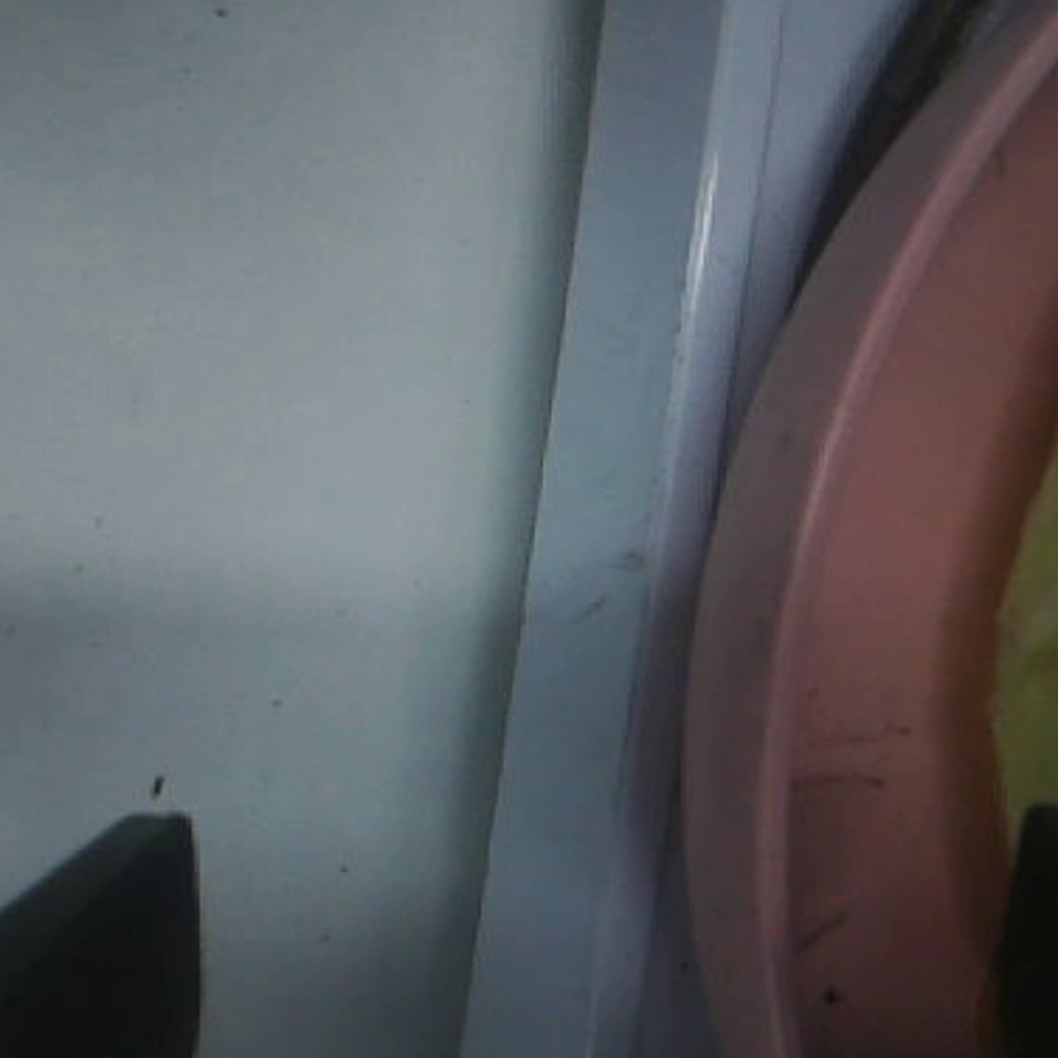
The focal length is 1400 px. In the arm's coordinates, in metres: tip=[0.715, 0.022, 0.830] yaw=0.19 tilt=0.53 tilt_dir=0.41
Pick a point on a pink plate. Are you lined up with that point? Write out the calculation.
Pink plate: at (845, 828)
Spot straight below the gripper: (283, 639)
Error right in the picture ≈ 0.052 m
Error up in the picture ≈ -0.016 m
Picture right, in the arm's axes = (cos(yaw), sin(yaw)) = (cos(0.19), sin(0.19)) = (0.982, 0.189)
Picture up, in the arm's axes = (-sin(yaw), cos(yaw)) = (-0.189, 0.982)
Move = error right × picture right + error up × picture up = 0.052 × (0.982, 0.189) + (-0.016) × (-0.189, 0.982) = (0.054, -0.006) m
Target = tip + move = (0.715, 0.022) + (0.054, -0.006) = (0.769, 0.016) m
Length of the move = √(0.054² + (-0.006)²) = 0.054 m
Lined up (within 0.02 m)? 0.054 ≥ 0.02, so no
